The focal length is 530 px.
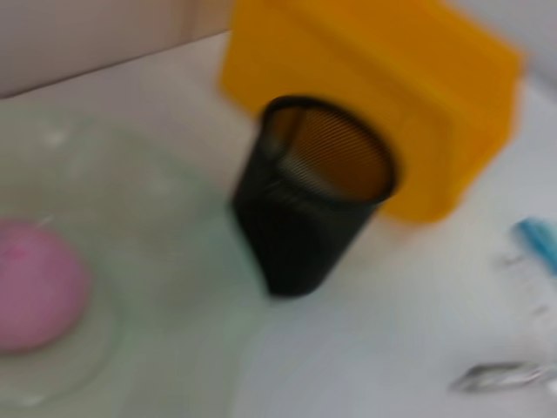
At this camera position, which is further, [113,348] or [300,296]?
[300,296]

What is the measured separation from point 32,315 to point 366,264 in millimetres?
236

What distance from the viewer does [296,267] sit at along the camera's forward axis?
0.320 m

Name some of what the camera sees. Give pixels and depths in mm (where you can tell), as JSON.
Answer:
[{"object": "pen holder", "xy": [318, 192]}, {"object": "peach", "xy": [35, 282], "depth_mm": 257}, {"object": "yellow bin", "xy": [374, 70]}]

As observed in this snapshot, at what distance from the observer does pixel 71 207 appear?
31.5cm

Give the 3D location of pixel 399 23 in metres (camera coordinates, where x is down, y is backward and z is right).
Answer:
(-0.163, -0.462, 0.110)

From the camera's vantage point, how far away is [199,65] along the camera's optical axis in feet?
1.590

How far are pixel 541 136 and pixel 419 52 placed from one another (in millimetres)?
270

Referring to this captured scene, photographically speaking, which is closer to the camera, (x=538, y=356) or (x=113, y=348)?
(x=113, y=348)

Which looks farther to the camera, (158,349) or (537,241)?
(537,241)

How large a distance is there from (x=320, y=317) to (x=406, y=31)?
0.869 feet

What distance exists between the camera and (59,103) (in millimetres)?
392

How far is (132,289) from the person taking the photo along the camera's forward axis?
306mm

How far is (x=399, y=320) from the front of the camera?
1.233ft

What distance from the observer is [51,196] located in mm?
313

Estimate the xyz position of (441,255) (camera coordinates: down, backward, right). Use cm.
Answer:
(3.6, -43.7, 13.9)

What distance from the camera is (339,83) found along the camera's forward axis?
14.56 inches

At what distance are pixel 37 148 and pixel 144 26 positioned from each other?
6.72 inches
